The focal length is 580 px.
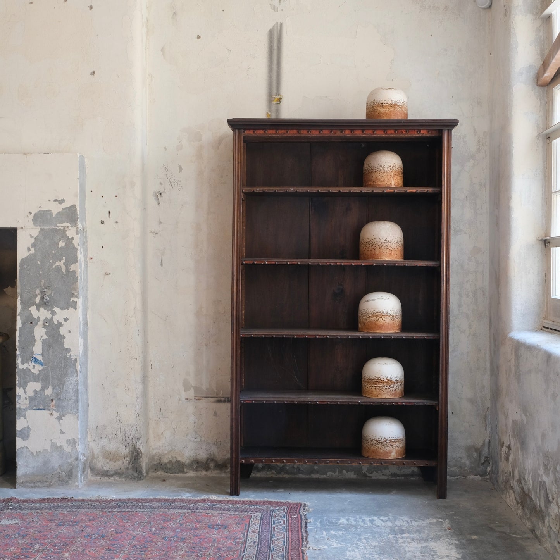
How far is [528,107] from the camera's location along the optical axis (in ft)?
10.5

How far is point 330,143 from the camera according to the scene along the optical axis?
11.7 feet

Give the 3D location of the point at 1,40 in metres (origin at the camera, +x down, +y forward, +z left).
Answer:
(-1.45, 3.49, 1.69)

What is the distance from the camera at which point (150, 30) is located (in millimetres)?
3627

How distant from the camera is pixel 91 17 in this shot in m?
3.47

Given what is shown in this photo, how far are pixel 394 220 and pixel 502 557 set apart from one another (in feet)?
6.25

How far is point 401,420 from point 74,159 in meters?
2.53

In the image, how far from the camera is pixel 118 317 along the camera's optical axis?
3.54 m

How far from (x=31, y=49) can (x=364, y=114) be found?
2076mm

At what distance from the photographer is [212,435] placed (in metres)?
3.65

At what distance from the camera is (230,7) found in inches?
142

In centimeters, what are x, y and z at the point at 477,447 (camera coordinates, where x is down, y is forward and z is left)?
(104, 359, -123)

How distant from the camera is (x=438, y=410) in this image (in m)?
3.22

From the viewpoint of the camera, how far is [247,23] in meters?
3.61

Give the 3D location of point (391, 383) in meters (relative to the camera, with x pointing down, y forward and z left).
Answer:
(0.58, 3.27, -0.63)

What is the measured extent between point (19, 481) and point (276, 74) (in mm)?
2909

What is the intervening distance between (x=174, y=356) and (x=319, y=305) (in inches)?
38.5

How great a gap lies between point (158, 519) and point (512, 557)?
1.70 m
